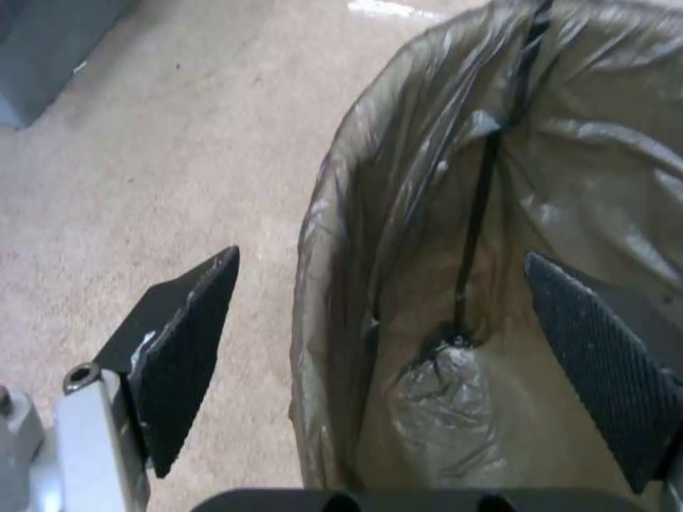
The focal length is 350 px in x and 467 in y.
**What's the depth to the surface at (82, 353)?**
0.332 m

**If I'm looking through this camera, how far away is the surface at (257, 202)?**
0.413 m

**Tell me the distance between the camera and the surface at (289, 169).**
0.436 m

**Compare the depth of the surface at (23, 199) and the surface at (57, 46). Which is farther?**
The surface at (57, 46)

